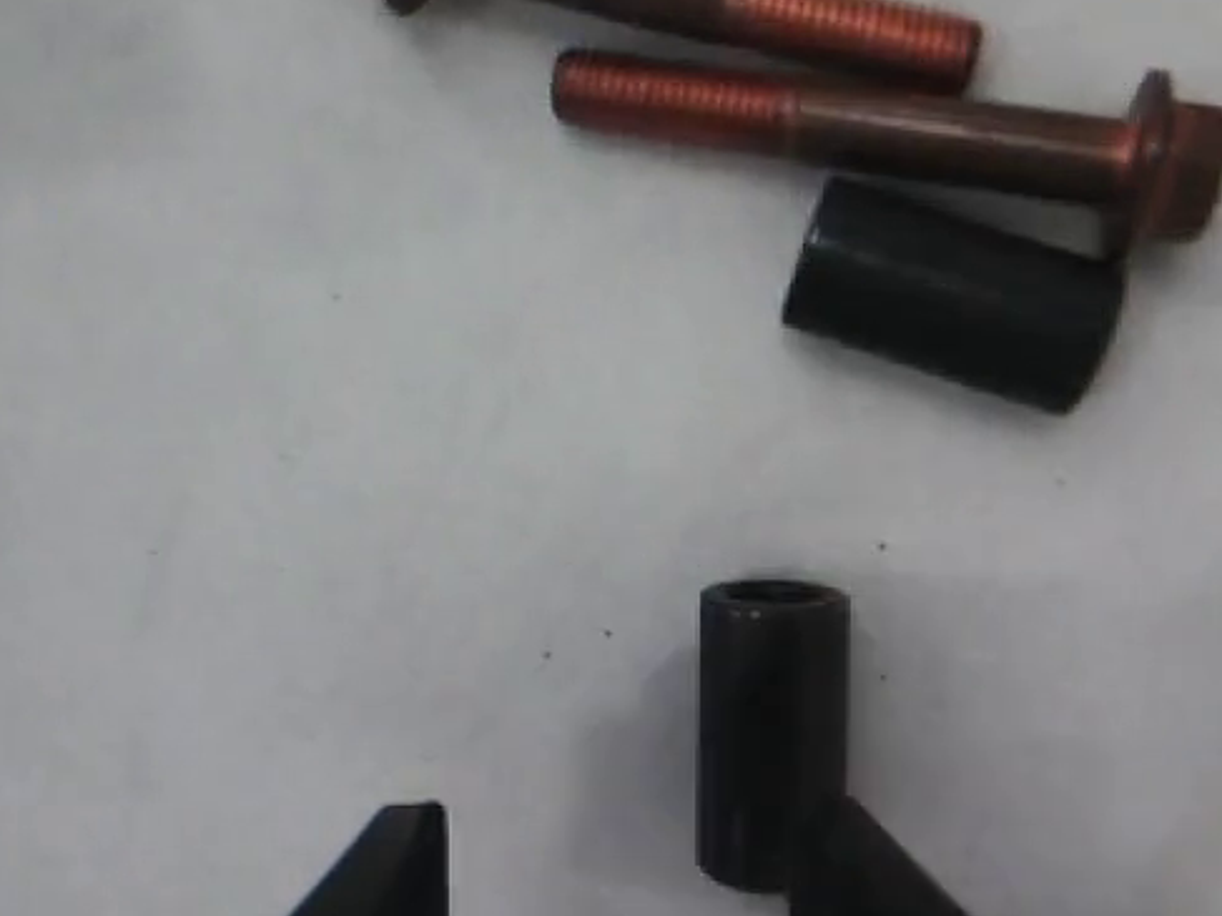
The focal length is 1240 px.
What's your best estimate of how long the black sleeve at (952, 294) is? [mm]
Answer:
Approximately 34 mm.
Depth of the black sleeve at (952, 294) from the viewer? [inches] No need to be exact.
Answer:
It's about 5 in away.
